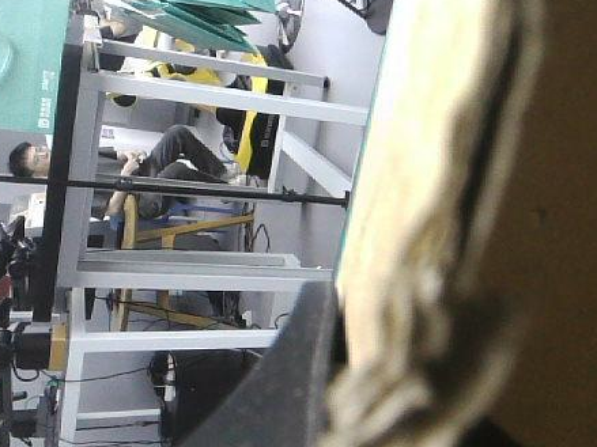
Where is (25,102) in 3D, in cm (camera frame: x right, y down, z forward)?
(-79.4, -35.7, 200.6)

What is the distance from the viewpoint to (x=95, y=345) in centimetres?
183.5

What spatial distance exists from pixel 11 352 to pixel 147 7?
98.0cm

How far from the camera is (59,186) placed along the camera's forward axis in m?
1.69

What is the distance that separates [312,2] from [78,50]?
1618 mm

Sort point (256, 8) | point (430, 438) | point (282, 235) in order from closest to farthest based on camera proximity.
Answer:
point (430, 438) → point (256, 8) → point (282, 235)

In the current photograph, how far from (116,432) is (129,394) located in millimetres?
149

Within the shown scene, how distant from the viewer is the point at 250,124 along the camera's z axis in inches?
121.82

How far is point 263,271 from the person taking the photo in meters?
2.17

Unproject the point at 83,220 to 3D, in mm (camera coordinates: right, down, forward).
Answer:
(-551, -11, 1792)

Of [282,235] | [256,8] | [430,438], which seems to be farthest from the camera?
[282,235]

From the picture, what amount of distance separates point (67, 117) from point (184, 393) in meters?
1.05

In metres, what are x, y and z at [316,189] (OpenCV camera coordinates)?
(0.070, -0.135, 2.677)

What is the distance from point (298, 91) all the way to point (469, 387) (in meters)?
2.86

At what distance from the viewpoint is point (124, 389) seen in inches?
105.60

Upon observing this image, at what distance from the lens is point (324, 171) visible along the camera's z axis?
251.8cm

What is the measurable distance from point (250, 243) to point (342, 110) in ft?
5.67

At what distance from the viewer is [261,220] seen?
353.8 centimetres

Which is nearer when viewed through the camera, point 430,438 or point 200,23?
point 430,438

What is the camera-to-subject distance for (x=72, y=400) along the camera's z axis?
187.9 cm

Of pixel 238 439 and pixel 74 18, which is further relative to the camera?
pixel 74 18

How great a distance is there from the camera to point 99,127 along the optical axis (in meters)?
1.84
